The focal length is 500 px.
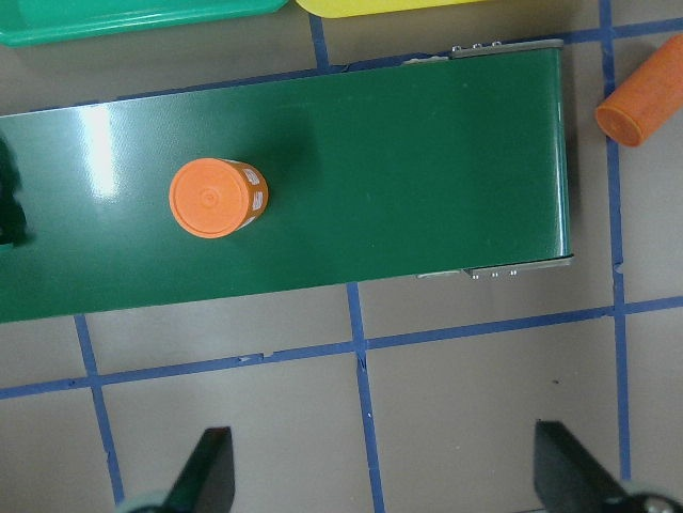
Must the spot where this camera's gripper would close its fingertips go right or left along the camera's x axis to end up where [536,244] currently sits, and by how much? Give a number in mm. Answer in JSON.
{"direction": "right", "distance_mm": 130}

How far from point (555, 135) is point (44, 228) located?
1.238 feet

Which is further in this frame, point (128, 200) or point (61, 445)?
point (61, 445)

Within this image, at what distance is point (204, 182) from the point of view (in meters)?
0.287

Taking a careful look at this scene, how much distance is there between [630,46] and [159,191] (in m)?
0.398

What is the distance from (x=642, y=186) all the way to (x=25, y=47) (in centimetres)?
53.6

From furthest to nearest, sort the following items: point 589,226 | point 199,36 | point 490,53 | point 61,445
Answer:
point 61,445 > point 589,226 > point 199,36 > point 490,53

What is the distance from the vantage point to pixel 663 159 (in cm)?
42.8

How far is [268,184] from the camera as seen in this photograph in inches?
14.16

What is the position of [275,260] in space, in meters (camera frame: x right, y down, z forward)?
(-0.050, 0.003, 0.367)

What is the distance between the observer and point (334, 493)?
1.567ft

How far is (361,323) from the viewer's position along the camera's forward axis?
44.9cm

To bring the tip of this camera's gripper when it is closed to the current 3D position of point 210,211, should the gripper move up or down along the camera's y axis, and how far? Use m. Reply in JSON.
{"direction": "up", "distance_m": 0.084}

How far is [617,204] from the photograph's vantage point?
1.423ft

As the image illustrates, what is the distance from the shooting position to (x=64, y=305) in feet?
1.212

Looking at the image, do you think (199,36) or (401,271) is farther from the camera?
(199,36)

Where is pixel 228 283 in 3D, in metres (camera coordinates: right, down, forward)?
(-0.085, 0.020, 0.369)

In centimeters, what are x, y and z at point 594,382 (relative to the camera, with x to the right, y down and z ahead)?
(23.4, 11.7, 46.2)

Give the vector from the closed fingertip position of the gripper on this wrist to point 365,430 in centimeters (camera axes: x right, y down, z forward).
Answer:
(0.9, 10.5, 30.6)

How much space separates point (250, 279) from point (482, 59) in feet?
0.749

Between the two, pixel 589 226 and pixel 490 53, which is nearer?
pixel 490 53

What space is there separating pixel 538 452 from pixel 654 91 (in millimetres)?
351

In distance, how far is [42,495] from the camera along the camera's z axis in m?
0.474

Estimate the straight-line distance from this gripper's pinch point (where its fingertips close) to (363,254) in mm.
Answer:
215

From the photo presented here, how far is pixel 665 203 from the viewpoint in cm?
43.4

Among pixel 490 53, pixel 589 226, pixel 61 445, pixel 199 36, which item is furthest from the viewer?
pixel 61 445

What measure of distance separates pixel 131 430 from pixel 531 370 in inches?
14.83
